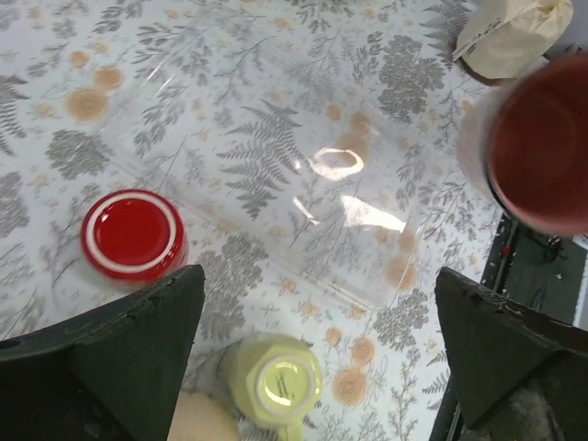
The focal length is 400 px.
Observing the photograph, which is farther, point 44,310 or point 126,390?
point 44,310

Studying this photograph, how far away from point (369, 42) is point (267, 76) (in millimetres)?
171

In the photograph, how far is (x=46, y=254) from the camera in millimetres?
403

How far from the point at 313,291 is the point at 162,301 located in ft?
1.147

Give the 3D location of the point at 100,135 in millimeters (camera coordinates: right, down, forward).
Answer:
(-210, -93, 446)

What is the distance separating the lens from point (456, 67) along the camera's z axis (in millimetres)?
599

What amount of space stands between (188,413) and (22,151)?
12.42 inches

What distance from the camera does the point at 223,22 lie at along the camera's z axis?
0.522 m

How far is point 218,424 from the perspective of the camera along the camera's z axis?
324mm

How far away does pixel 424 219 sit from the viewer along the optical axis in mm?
513

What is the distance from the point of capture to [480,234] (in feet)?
1.725

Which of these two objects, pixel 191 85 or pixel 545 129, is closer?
pixel 545 129

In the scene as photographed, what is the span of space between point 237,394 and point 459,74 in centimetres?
54.9

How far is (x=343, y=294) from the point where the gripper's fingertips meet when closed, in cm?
32.1

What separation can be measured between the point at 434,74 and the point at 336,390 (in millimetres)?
466

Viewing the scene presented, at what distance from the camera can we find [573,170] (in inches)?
8.13

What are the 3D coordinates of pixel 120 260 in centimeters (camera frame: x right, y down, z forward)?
(-14.2, 3.3, 33.6)

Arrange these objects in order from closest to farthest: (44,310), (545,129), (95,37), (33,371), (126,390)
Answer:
(33,371) → (126,390) → (545,129) → (44,310) → (95,37)

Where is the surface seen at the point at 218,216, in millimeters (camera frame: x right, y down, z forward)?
(-84, -5, 451)

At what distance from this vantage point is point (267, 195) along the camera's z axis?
471 mm

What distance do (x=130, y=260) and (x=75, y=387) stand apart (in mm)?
278

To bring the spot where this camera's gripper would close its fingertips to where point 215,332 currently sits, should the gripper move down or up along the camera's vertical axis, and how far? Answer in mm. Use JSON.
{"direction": "down", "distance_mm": 96}

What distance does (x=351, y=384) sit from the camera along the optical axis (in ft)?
1.423

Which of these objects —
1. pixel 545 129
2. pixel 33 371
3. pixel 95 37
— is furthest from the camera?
pixel 95 37

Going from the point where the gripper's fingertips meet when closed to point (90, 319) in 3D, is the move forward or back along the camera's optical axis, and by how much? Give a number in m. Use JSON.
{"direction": "back", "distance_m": 0.054}

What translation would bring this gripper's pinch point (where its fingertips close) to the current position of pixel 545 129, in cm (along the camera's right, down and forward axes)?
(13.1, -7.1, 6.0)
